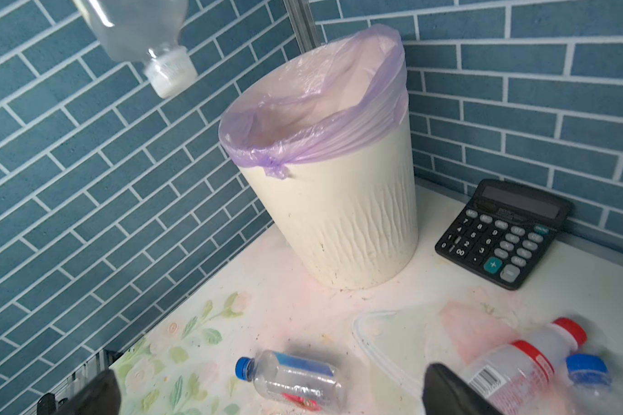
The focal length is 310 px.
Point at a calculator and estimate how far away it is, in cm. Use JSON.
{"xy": [507, 225], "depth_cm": 46.4}
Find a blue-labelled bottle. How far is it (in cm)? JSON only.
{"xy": [294, 380], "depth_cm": 41.2}
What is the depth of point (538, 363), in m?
0.329
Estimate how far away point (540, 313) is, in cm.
39.5
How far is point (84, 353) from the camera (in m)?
0.673
